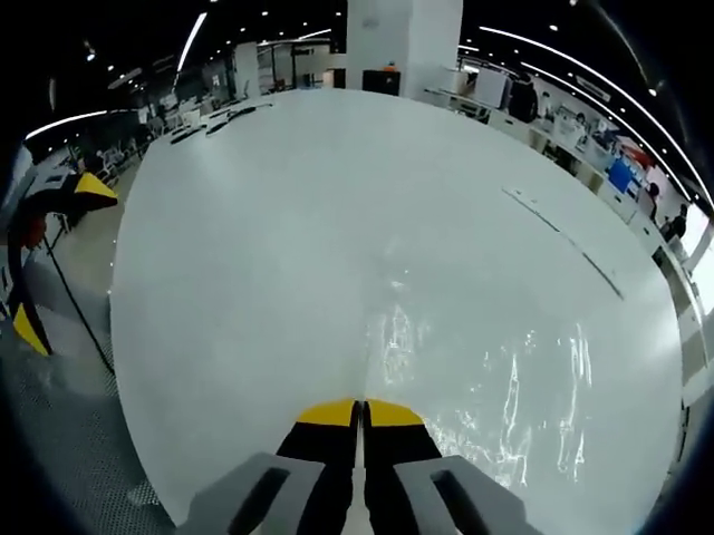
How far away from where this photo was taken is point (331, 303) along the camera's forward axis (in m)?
0.19

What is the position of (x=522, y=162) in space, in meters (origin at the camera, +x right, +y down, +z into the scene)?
(0.469, -0.358, 0.478)

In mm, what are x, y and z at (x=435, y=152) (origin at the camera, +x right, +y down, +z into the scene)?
(159, -278, 406)

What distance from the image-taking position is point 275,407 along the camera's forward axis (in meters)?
0.14

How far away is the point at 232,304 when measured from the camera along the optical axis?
185mm

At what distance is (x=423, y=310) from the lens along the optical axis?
189 millimetres

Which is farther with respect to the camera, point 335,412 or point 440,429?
point 440,429

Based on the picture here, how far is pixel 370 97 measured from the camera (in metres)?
0.86

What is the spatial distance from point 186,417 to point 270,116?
84.9 centimetres

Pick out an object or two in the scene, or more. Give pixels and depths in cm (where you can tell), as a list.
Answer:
- clear bag [491, 379]
- white table [257, 223]: 24.9 cm

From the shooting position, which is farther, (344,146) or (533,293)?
(344,146)

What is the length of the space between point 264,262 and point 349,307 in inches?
3.76

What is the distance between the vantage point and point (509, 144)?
0.59m

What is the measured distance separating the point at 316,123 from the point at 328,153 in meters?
0.25

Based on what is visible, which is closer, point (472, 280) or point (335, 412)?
point (335, 412)

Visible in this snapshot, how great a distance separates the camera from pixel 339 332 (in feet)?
0.57

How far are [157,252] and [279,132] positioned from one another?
1.391 feet

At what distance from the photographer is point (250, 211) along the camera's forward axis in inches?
10.35
